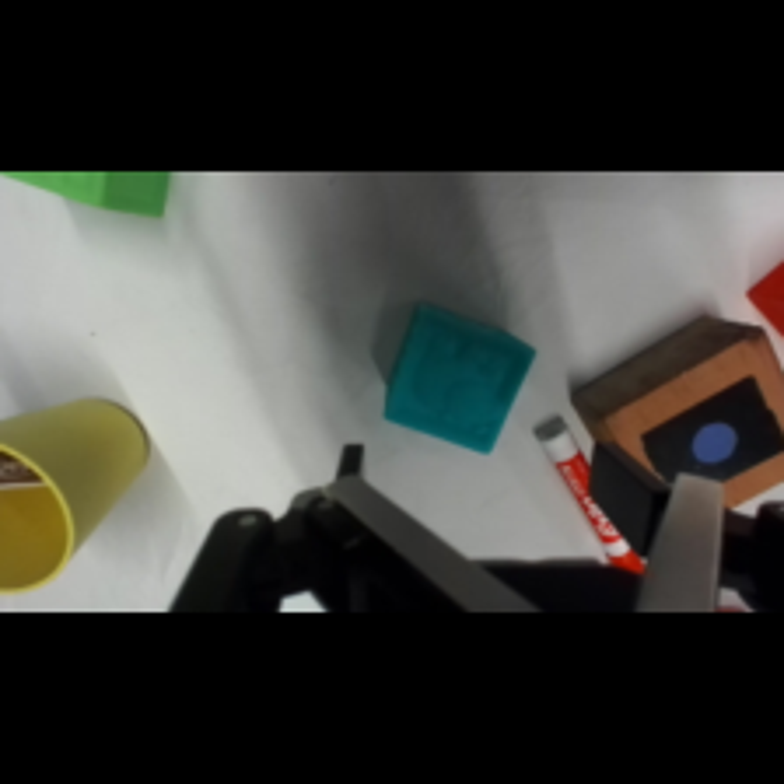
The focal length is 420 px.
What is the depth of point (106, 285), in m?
0.236
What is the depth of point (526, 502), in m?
0.273
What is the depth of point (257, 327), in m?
0.241
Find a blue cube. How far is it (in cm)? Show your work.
Pixel: (456, 376)
Edges: (396, 357), (514, 401)
Apparent size = √((514 - 396)² + (401 - 357)²) = 126 px
Physical size ≈ 6.0 cm
Distance = focal length · physical size / apparent size = 420 · 6.0 / 126 = 20.0 cm
